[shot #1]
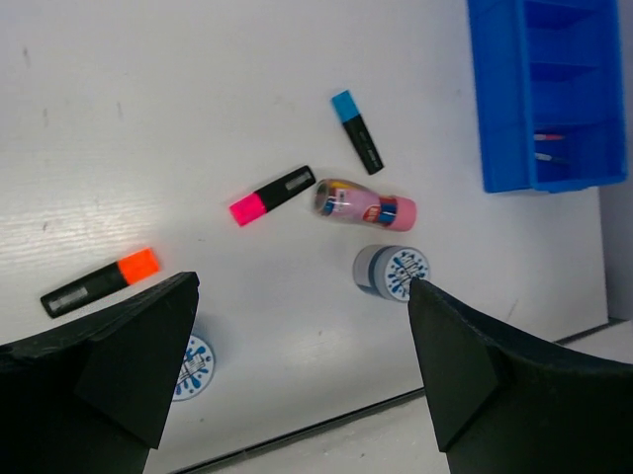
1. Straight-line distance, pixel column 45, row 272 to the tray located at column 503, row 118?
564 mm
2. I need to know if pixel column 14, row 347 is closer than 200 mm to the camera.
Yes
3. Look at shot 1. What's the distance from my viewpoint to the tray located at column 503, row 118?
517 mm
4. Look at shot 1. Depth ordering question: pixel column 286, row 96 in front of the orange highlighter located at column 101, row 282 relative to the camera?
No
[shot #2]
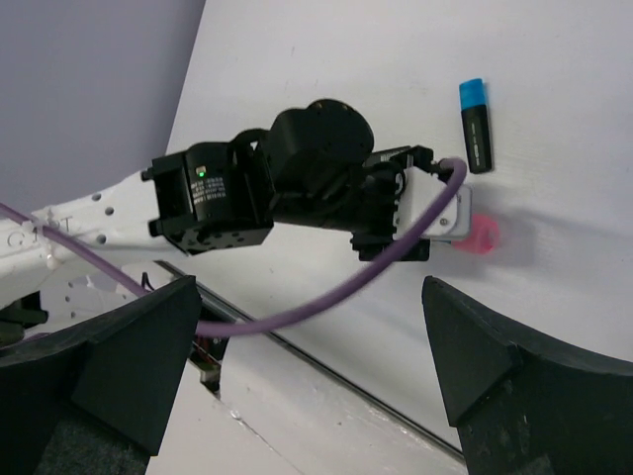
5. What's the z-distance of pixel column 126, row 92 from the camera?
784 mm
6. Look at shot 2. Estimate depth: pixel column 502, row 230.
414 mm
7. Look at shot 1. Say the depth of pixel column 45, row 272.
362 mm
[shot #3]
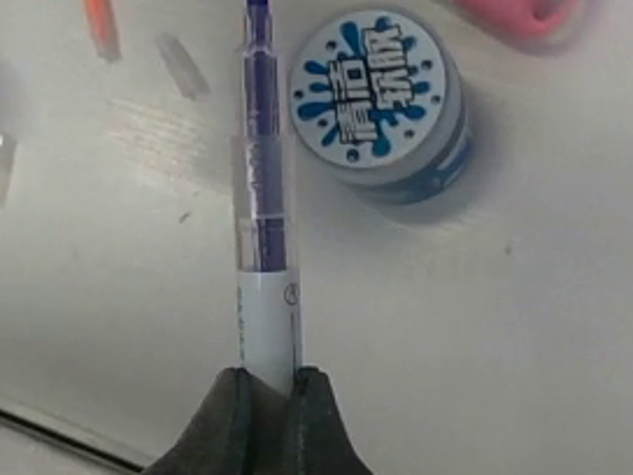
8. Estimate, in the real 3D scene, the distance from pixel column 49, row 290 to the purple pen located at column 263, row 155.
324 mm
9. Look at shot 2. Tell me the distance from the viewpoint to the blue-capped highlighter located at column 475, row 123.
429 mm
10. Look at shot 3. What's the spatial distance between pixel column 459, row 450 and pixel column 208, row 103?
192 mm
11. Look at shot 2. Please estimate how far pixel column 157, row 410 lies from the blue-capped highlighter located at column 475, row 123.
421 mm
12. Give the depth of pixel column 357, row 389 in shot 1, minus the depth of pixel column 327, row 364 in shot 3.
95 mm
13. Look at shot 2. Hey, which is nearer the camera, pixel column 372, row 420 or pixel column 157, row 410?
Pixel column 157, row 410
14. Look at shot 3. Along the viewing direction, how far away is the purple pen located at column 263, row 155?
137 mm
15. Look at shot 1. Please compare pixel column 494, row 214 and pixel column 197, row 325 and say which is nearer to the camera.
Pixel column 197, row 325
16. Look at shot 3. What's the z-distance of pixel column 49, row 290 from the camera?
436 mm
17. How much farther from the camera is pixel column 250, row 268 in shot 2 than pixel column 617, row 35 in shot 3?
263 mm
